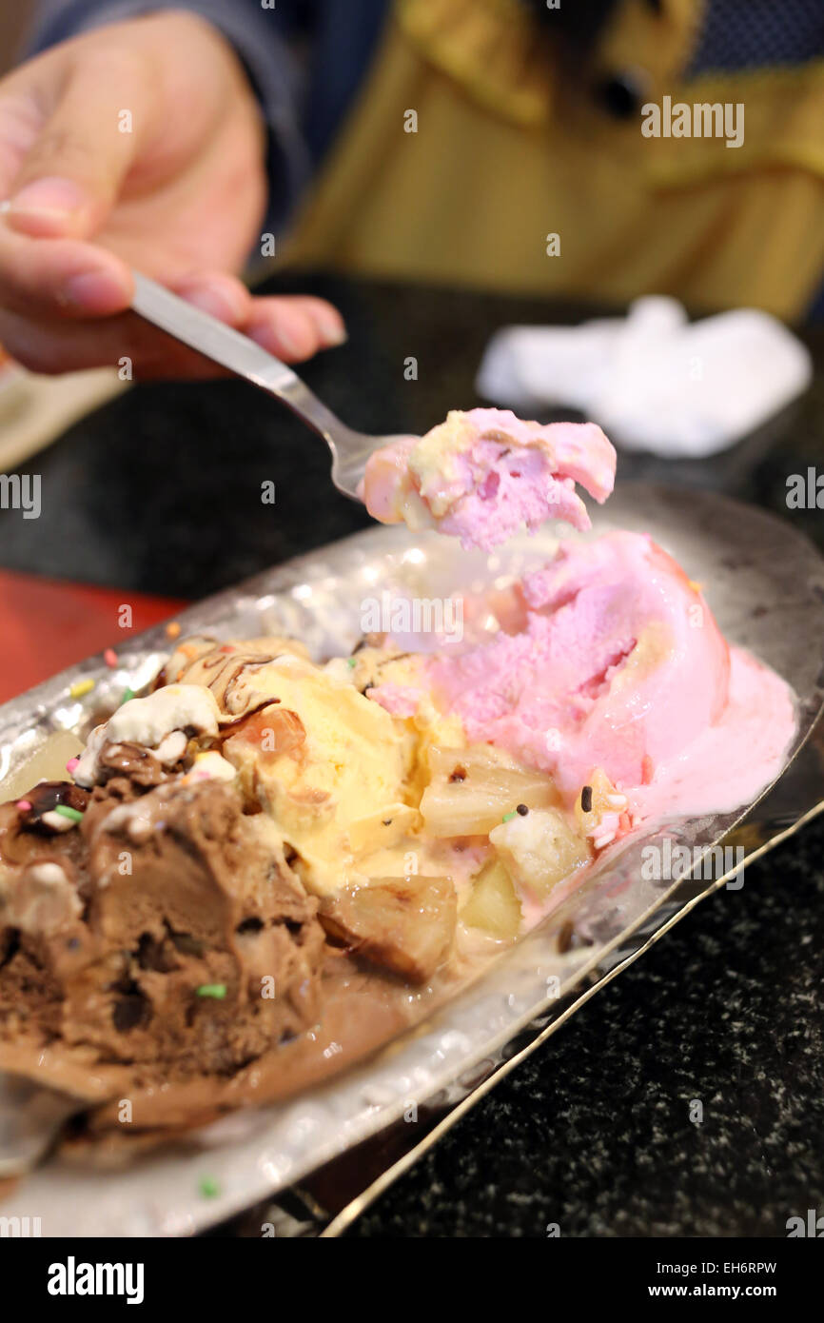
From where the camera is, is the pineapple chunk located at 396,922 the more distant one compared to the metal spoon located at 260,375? No.
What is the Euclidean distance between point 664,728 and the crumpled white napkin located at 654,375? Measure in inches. 8.3 in.
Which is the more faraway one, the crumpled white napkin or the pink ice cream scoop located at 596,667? The crumpled white napkin.
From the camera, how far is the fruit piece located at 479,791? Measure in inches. 12.8 in.
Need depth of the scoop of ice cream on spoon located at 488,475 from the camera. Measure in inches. 13.0 in.
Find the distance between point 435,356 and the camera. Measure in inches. 22.3 in.
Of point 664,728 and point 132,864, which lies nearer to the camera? Point 132,864.
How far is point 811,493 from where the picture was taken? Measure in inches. 19.5 in.
